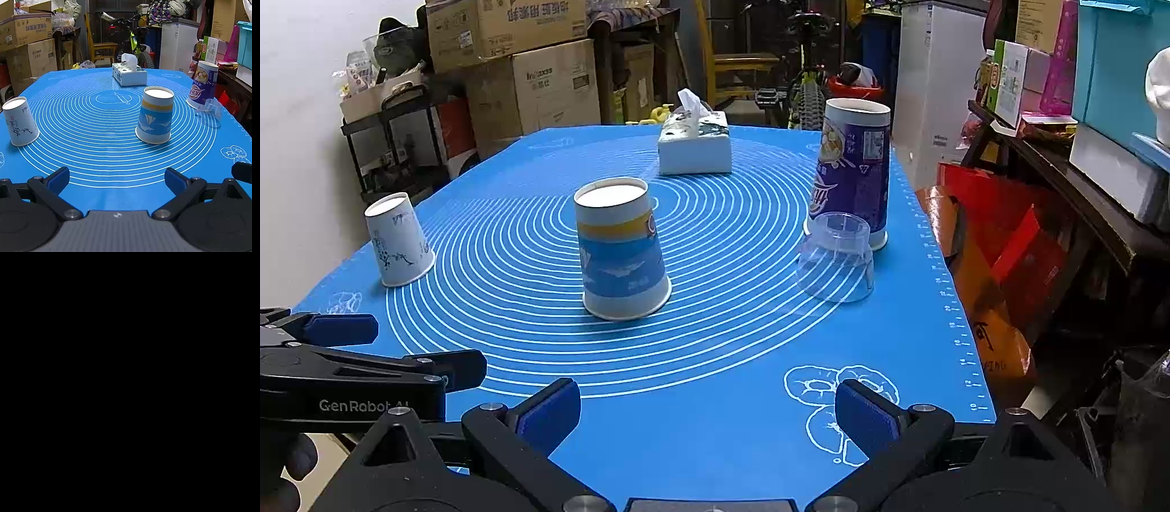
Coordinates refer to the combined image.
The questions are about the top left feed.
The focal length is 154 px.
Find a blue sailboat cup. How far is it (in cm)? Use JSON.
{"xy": [155, 118], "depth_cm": 23.1}
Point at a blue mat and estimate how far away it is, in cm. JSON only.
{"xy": [97, 162], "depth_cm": 22.3}
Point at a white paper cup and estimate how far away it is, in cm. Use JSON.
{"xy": [21, 121], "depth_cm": 22.5}
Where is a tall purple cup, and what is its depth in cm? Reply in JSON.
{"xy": [202, 86], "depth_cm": 32.1}
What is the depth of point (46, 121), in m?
0.312
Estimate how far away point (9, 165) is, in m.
0.206
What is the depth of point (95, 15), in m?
2.223
